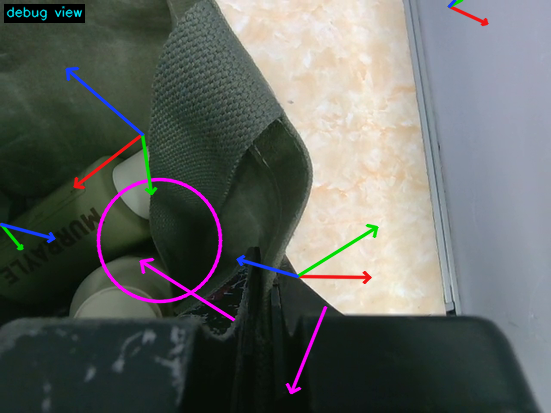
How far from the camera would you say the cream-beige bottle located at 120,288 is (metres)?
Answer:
approximately 0.182m
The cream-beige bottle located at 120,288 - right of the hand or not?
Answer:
no
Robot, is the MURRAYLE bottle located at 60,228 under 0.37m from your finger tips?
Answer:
yes
